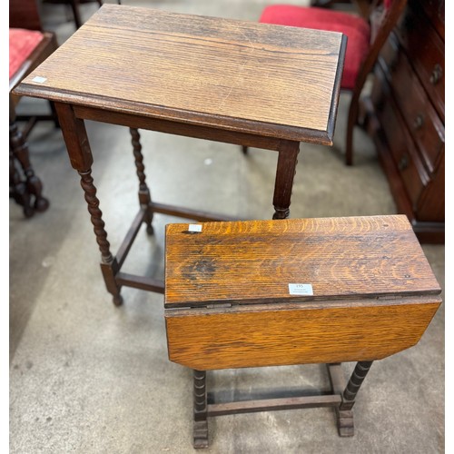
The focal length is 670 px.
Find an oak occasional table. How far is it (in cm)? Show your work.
Position in the image: (189, 97)
Edges: (17, 92), (339, 78)
Size in the image = √((339 - 17)² + (92 - 78)²) = 322 px
Real size ≈ 62.9 cm
Depth = focal length × real size / size in the image = 670 × 62.9 / 322 = 130.9 cm
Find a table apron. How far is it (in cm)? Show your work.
Position in the image: (180, 129)
Edges: (74, 111), (292, 142)
Size in the image = √((292 - 74)² + (142 - 111)²) = 220 px
Real size ≈ 42.2 cm
Depth = focal length × real size / size in the image = 670 × 42.2 / 220 = 128.5 cm
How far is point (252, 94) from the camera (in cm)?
126.4
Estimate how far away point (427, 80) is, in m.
1.819
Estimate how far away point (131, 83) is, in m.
1.280
